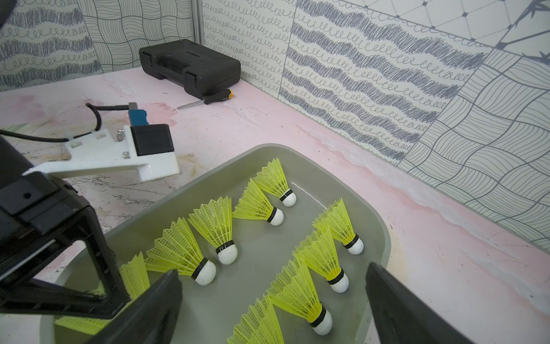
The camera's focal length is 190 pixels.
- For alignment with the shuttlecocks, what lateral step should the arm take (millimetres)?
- 79 millimeters to the left
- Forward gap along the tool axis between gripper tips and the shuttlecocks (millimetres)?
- 138 millimeters
